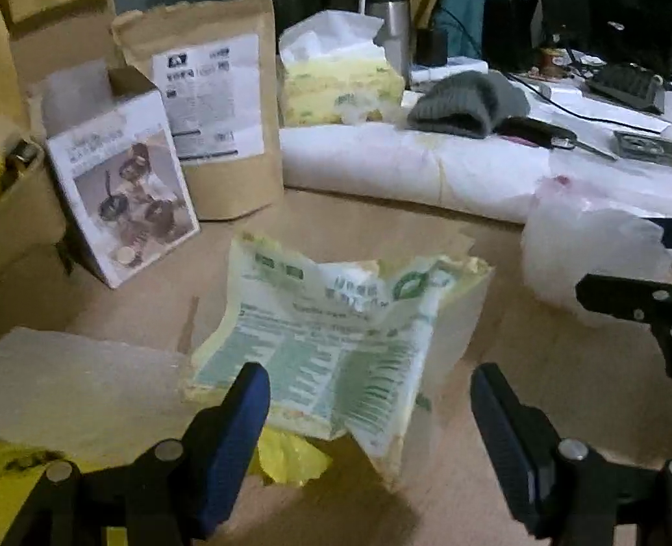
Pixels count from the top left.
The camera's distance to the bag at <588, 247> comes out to 18.7 cm.
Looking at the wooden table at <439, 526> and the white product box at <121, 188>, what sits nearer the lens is the wooden table.
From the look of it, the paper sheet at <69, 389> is 14.1 cm from the camera.
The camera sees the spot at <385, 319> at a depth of 14.0 cm.
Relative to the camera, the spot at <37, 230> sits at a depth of 21.2 cm.
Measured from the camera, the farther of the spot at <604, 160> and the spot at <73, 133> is the spot at <604, 160>.
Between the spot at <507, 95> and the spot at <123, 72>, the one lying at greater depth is the spot at <507, 95>.
